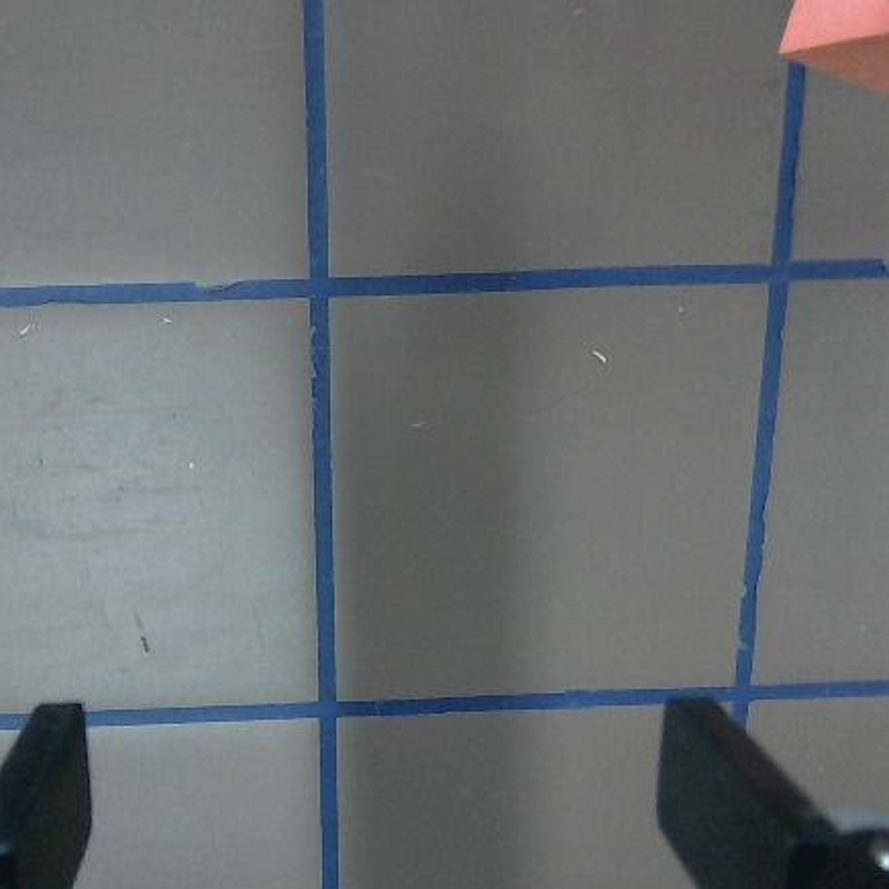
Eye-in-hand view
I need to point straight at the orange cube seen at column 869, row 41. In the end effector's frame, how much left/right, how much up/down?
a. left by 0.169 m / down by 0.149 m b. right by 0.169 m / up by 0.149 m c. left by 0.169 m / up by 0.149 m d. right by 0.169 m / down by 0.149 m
b
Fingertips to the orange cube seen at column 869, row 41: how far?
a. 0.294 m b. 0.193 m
a
